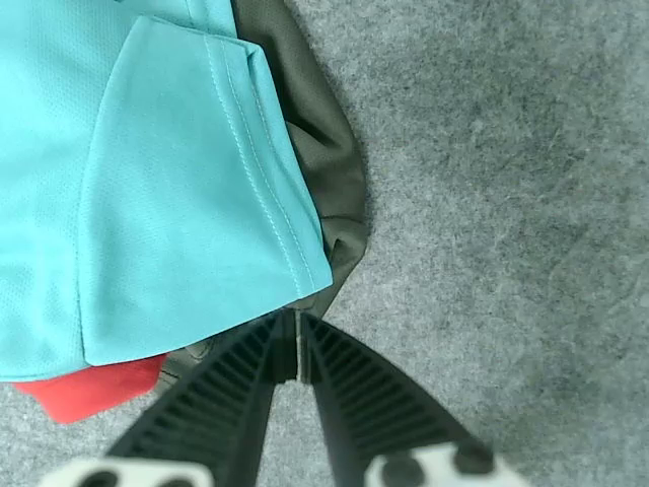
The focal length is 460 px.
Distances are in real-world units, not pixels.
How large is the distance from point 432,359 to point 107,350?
161 mm

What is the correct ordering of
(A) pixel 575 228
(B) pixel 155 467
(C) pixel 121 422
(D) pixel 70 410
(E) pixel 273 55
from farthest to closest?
(C) pixel 121 422 → (A) pixel 575 228 → (E) pixel 273 55 → (D) pixel 70 410 → (B) pixel 155 467

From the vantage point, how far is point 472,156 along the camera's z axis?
0.739ft

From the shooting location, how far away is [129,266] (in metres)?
0.17

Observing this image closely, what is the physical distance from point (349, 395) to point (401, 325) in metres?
0.15

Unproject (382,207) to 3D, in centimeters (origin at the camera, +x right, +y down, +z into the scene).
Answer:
(3.1, -1.9, 23.2)

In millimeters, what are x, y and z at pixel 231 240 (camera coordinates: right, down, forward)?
(-36, -1, 181)

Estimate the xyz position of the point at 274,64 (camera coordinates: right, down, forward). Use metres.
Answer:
(-0.022, -0.081, 0.206)

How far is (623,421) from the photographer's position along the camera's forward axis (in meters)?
0.25

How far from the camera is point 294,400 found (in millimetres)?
256

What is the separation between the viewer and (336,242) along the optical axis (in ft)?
0.69

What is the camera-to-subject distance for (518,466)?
0.26m

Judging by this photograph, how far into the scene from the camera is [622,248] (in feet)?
0.76

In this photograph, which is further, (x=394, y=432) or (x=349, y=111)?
(x=349, y=111)

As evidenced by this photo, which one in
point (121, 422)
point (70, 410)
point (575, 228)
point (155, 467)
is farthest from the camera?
point (121, 422)

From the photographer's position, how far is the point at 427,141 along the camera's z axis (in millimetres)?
225

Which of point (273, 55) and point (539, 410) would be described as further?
point (539, 410)

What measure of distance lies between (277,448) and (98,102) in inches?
7.96

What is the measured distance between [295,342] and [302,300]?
0.09m

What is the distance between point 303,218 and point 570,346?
0.526 feet

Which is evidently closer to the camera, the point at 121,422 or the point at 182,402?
the point at 182,402

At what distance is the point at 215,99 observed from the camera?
18.2 cm

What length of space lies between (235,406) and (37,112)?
0.436 ft
